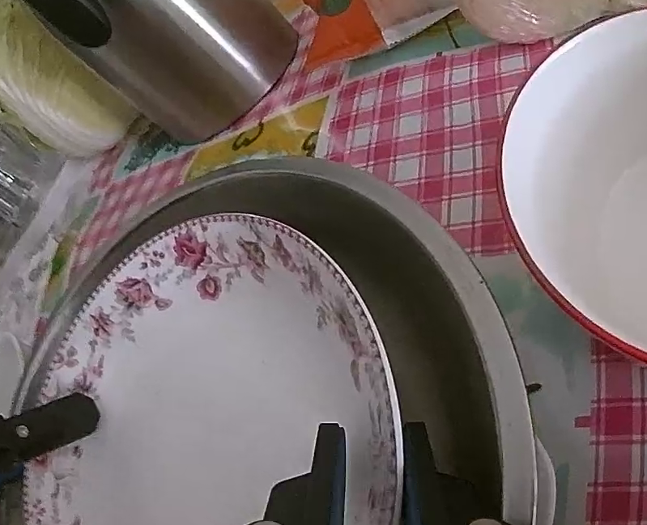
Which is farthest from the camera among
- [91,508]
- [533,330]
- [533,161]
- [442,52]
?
[442,52]

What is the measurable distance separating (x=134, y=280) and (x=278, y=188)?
0.253 feet

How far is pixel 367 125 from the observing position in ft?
0.806

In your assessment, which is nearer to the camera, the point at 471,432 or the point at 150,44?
the point at 471,432

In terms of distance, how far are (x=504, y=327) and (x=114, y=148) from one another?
44.5 centimetres

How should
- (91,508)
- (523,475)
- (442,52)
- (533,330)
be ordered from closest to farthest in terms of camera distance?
(523,475)
(533,330)
(91,508)
(442,52)

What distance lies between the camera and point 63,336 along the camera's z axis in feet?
0.671

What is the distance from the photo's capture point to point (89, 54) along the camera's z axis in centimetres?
29.0

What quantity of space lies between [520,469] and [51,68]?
418mm

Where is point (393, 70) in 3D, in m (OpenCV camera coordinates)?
(0.036, -0.106, 0.256)

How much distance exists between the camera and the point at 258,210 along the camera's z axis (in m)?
0.176

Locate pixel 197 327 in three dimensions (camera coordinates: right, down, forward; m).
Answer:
(-0.050, 0.025, 0.193)

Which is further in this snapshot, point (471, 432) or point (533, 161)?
point (533, 161)

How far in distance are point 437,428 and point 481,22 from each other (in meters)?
0.188

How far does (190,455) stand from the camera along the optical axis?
0.570 feet

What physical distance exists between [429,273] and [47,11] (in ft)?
0.756

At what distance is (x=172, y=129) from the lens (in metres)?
0.345

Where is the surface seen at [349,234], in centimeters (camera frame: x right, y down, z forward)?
(0.8, -0.8, 14.7)

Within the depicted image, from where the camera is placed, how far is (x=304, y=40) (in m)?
0.344

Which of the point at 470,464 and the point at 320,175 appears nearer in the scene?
the point at 470,464

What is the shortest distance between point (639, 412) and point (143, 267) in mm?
191

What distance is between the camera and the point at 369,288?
0.136m

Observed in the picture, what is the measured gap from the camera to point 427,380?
0.114 m
